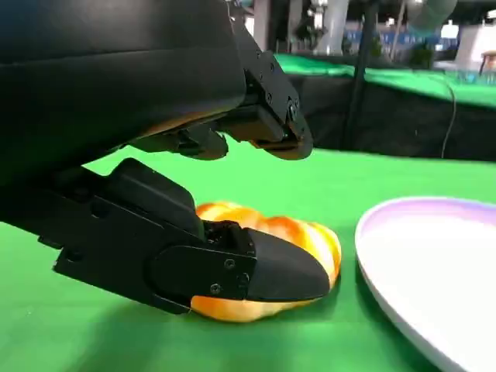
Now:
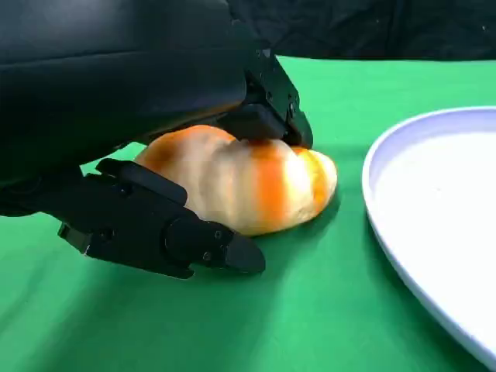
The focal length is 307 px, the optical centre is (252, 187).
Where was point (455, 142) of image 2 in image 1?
[416, 222]
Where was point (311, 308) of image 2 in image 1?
[329, 355]
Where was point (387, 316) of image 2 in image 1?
[390, 360]
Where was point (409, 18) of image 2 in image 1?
[359, 119]
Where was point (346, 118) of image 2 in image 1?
[326, 198]
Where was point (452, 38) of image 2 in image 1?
[393, 138]
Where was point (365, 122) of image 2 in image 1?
[342, 202]
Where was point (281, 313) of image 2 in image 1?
[305, 359]
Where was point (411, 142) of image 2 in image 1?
[385, 221]
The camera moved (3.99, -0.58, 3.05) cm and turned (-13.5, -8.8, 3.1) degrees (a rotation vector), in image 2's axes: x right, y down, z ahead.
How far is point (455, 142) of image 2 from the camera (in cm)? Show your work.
Same point in image 1: (416, 222)
Lens distortion: small
Corrected for the turn = (416, 222) rotated by (13.5, 8.8, -3.1) degrees = (483, 138)
Disparity in x = 483 - 455 = 28 px
Pixels from centre = 483 - 252 = 231 px
Depth = (focal length * move right - pixels from centre * move ahead) / disparity = (307 * 3.99 - 231 * 3.05) / 28 = (1224.93 - 704.55) / 28 = 520.38 / 28 = 18.6 cm
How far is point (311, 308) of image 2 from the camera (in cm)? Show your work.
Same point in image 1: (329, 355)
Lens distortion: small
Corrected for the turn = (329, 355) rotated by (13.5, 8.8, -3.1) degrees = (379, 271)
Disparity in x = 379 - 311 = 68 px
Pixels from centre = 379 - 252 = 127 px
Depth = (focal length * move right - pixels from centre * move ahead) / disparity = (307 * 3.99 - 127 * 3.05) / 68 = (1224.93 - 387.35) / 68 = 837.58 / 68 = 12.3 cm
